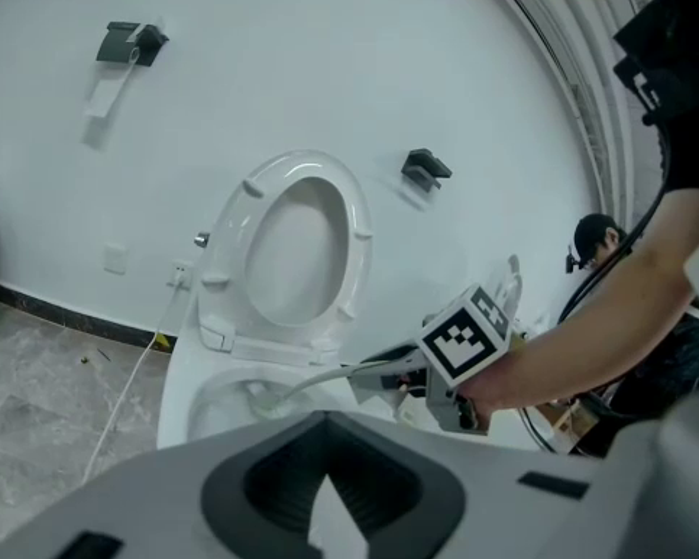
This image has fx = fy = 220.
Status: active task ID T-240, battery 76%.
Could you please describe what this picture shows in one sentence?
A wide-angle view from a gripper shows a white toilet with its lid raised against a white wall, while a person's arm holds a device bearing a black-and-white marker cube and another person in a black cap is at the right.
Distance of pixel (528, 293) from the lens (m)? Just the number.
1.717
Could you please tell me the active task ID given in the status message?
The active task ID is T-240.
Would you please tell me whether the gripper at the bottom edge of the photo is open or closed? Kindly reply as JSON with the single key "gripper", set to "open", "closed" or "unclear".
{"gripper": "unclear"}
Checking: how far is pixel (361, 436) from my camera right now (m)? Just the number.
0.075
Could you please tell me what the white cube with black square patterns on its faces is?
It is a cube printed with fiducial markers, the kind used for visual tracking.
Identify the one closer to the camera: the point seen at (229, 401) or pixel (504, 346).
pixel (504, 346)
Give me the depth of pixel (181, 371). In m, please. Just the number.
0.284
